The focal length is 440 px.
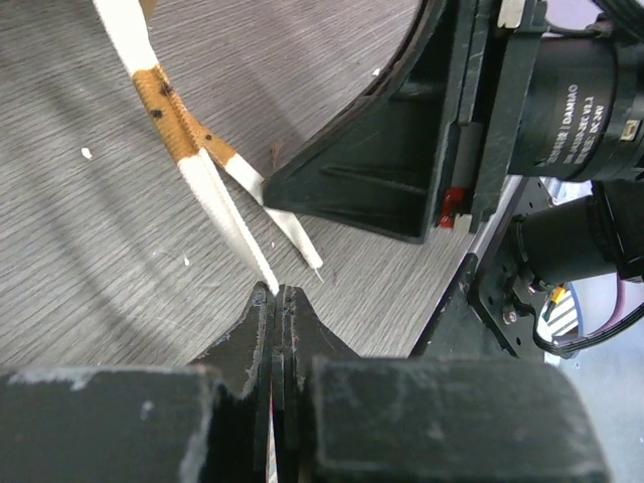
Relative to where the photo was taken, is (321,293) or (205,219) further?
(321,293)

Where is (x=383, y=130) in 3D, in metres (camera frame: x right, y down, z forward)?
(0.025, -0.046, 0.182)

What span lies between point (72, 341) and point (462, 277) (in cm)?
26.1

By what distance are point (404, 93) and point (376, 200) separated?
4.9 cm

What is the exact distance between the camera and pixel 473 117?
17.0 centimetres

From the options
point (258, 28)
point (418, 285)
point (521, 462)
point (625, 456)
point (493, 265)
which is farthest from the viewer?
point (625, 456)

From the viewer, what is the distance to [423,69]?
0.17m

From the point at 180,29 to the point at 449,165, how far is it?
159mm

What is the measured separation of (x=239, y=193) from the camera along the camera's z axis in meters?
0.22

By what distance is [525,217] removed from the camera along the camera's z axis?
0.38 meters

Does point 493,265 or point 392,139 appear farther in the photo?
point 493,265

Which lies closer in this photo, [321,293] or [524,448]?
[524,448]

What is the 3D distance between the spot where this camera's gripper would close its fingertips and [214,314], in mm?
58

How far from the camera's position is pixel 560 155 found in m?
0.17

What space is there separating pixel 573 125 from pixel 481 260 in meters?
0.19

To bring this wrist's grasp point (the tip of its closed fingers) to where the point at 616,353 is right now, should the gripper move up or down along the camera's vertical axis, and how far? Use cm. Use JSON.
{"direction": "down", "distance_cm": 9.8}

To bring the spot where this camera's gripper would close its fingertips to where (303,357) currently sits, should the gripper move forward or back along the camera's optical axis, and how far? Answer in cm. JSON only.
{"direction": "back", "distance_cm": 6.5}

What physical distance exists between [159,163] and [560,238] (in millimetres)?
297

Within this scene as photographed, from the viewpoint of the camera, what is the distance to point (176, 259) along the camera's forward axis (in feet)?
0.62

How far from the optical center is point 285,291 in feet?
0.45

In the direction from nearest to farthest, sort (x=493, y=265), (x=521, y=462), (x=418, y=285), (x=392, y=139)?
(x=521, y=462) → (x=392, y=139) → (x=418, y=285) → (x=493, y=265)

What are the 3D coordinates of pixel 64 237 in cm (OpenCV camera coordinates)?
(-10.0, -0.1, 16.1)

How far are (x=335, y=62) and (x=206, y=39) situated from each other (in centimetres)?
10.2

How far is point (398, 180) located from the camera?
0.19 metres

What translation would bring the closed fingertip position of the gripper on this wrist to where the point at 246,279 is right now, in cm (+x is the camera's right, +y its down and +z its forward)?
(-2.3, -0.1, 6.0)

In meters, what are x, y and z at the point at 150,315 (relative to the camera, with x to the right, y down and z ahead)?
(-0.071, 0.031, 0.174)

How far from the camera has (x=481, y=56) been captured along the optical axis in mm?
153
